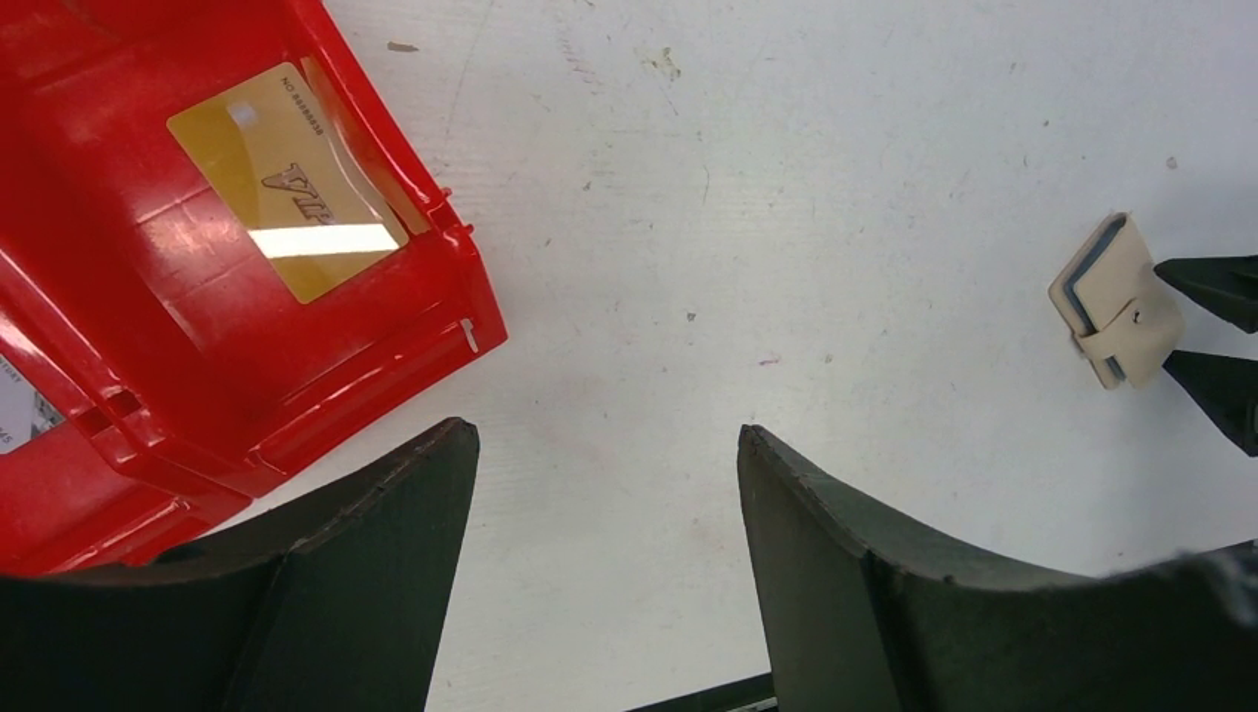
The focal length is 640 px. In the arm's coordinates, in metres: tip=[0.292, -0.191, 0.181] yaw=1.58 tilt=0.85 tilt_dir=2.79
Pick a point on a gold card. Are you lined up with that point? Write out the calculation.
Gold card: at (260, 140)
Going straight down, the gripper lands at: (484, 363)
Gap right in the picture ≈ -0.091 m
Gap up in the picture ≈ 0.096 m
Picture right, in the arm's axes = (cos(yaw), sin(yaw)) = (cos(1.58), sin(1.58)) = (-0.009, 1.000)
Picture up, in the arm's axes = (-sin(yaw), cos(yaw)) = (-1.000, -0.009)
Move = gap right × picture right + gap up × picture up = -0.091 × (-0.009, 1.000) + 0.096 × (-1.000, -0.009) = (-0.095, -0.092) m
Goal = tip + move = (0.292, -0.191) + (-0.095, -0.092) = (0.197, -0.283) m
Distance to move = √((-0.095)² + (-0.092)²) = 0.132 m
Lined up (within 0.02 m)? 0.132 ≥ 0.02, so no
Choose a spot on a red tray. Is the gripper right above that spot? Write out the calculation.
Red tray: at (211, 378)
Going straight down, the gripper lands at: (484, 363)
Gap right in the picture ≈ -0.113 m
Gap up in the picture ≈ -0.002 m
Picture right, in the arm's axes = (cos(yaw), sin(yaw)) = (cos(1.58), sin(1.58)) = (-0.009, 1.000)
Picture up, in the arm's axes = (-sin(yaw), cos(yaw)) = (-1.000, -0.009)
Move = gap right × picture right + gap up × picture up = -0.113 × (-0.009, 1.000) + (-0.002) × (-1.000, -0.009) = (0.003, -0.113) m
Goal = tip + move = (0.292, -0.191) + (0.003, -0.113) = (0.295, -0.304) m
Distance to move = √(0.003² + (-0.113)²) = 0.113 m
Lined up (within 0.02 m)? 0.113 ≥ 0.02, so no
